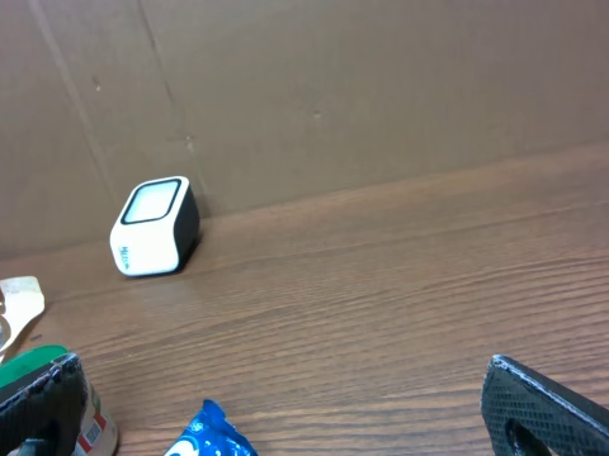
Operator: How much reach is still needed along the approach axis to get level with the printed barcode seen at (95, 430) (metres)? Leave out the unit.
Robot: 0.127
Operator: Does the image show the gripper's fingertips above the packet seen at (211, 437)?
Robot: yes
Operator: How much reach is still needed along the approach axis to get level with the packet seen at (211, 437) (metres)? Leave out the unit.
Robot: 0.104
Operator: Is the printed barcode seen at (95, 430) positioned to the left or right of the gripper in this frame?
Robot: left
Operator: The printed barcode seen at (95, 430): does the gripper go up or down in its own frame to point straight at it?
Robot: down
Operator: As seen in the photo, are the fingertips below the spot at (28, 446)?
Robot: no
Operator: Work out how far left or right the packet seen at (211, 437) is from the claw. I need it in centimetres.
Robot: left 4.4
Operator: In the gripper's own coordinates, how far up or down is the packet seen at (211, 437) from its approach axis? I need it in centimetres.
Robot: down 15.3
